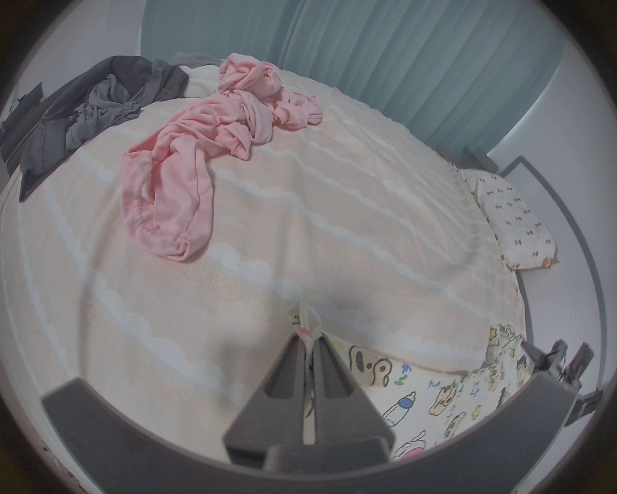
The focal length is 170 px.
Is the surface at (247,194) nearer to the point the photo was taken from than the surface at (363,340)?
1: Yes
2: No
2
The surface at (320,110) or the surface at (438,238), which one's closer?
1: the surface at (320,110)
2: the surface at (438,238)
2
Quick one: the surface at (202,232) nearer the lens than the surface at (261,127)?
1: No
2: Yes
2
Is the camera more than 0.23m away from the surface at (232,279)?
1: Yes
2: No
2
